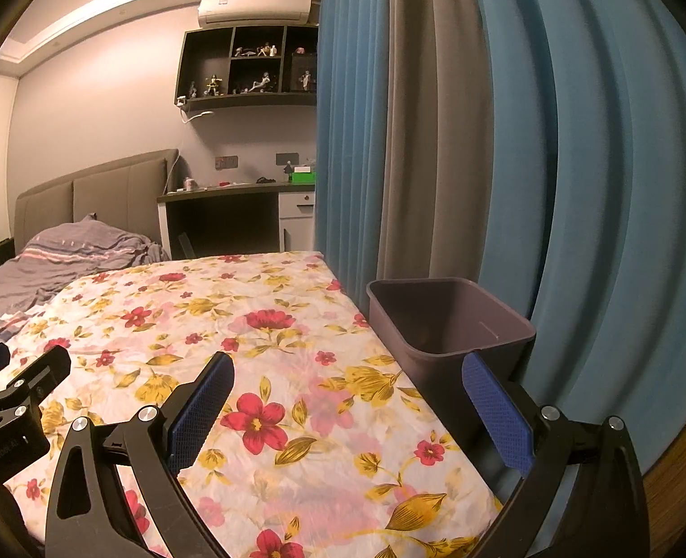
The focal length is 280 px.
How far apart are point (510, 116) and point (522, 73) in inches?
3.35

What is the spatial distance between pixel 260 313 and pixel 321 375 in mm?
187

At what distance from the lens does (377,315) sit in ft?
1.368

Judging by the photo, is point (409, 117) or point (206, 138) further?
point (206, 138)

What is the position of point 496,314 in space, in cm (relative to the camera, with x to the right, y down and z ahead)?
(27.7, 6.5, 44.5)

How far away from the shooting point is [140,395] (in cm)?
24.8

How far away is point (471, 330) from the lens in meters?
0.509

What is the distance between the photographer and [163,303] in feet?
1.550

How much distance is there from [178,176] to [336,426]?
79.44 inches

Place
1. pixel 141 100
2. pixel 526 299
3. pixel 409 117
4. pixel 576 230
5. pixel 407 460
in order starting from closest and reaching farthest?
pixel 407 460
pixel 576 230
pixel 526 299
pixel 409 117
pixel 141 100

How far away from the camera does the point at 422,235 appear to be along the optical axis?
60.3 cm

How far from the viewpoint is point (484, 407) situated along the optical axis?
0.274 feet

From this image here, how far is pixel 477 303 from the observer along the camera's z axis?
1.626 feet

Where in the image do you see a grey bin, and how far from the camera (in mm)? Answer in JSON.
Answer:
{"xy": [447, 317], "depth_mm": 559}

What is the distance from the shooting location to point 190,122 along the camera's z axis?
158.6 cm

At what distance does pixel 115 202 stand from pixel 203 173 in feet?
2.310

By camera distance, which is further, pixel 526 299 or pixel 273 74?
pixel 273 74

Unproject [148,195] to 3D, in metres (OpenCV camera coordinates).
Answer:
(-1.289, -0.546, 1.444)
